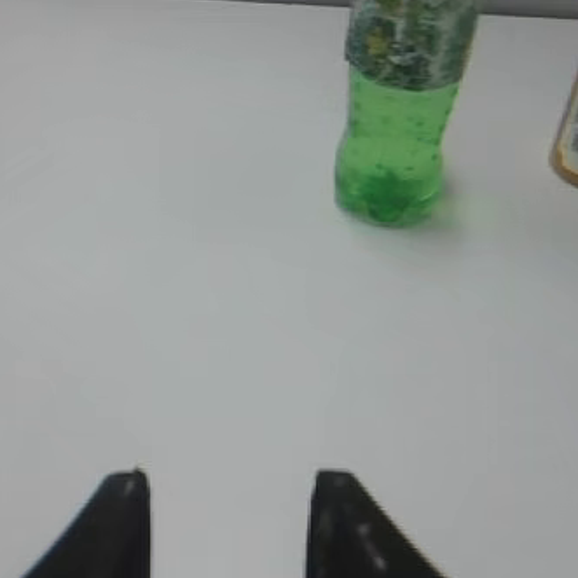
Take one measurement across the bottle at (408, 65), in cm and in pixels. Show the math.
True size ≈ 5.5 cm
Edge pixels: (348, 56), (462, 73)
Size in the image = √((462 − 348)² + (73 − 56)²) = 115 px
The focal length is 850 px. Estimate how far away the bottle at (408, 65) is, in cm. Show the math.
Distance from the camera = focal length × true size ÷ size in the image = 850 × 5.5 ÷ 115 = 40.7 cm
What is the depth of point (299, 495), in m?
0.369
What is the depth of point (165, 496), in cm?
36.8
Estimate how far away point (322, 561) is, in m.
0.106
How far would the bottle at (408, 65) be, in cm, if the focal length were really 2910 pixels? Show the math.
Distance from the camera = focal length × true size ÷ size in the image = 2910 × 5.5 ÷ 115 = 139.2 cm
